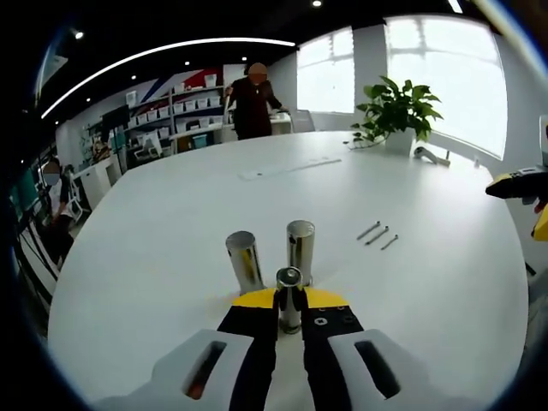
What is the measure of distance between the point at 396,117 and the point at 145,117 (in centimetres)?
524.0

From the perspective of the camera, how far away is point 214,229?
0.754 ft

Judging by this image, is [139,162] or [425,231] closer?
[425,231]

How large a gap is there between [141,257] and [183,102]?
5.052 m

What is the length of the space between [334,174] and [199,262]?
33.7cm

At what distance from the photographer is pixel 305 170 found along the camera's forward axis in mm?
427

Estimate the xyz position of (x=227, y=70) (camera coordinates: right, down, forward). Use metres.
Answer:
(-1.666, -4.014, 3.905)

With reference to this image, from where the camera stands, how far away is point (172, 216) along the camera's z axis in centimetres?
26.1

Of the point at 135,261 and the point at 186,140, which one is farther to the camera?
the point at 186,140

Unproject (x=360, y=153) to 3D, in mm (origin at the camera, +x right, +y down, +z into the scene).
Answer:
(282, -208, 611)

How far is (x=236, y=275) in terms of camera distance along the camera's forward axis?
0.124 metres

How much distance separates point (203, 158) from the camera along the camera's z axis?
0.603 meters

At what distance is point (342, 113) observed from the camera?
2814 millimetres

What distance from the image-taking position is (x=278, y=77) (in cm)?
413.9

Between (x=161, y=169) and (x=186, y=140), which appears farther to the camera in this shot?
(x=186, y=140)

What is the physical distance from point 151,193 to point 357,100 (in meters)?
3.056

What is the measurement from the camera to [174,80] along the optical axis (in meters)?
3.370
